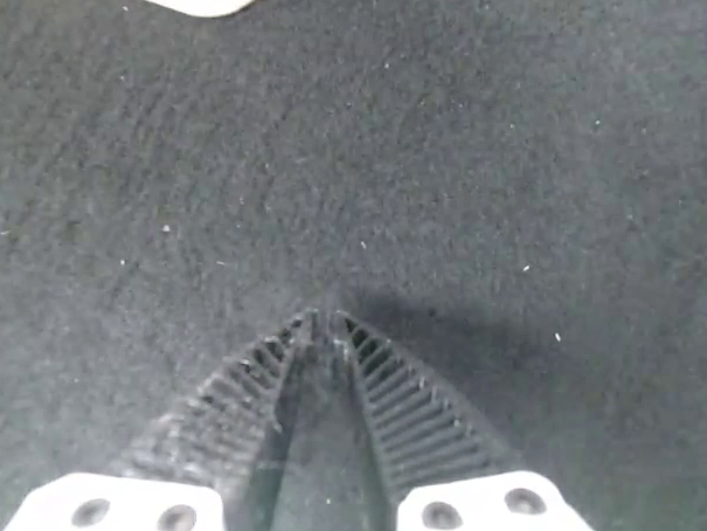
<question>Not the pixel distance, the real one: how far is the surface at column 268, row 481 from the surface at column 588, row 270? Answer in a sentence.</question>
<answer>The real-world distance between the surface at column 268, row 481 and the surface at column 588, row 270 is approximately 101 millimeters.</answer>
<question>What's the 3D distance the surface at column 379, row 188 to the surface at column 684, row 186? Answer in a sentence.</question>
<answer>The surface at column 379, row 188 and the surface at column 684, row 186 are 83 millimeters apart.</answer>
<question>Is the surface at column 379, row 188 or is the surface at column 268, row 481 the farther one from the camera? Answer in a sentence.</question>
<answer>Measured from the camera, the farther of the surface at column 379, row 188 and the surface at column 268, row 481 is the surface at column 379, row 188.</answer>
<question>For the log: distance between the surface at column 493, row 109 and the surface at column 409, row 193? Answer in a sentence.</question>
<answer>The segment joining the surface at column 493, row 109 and the surface at column 409, row 193 has a length of 33 millimeters.</answer>
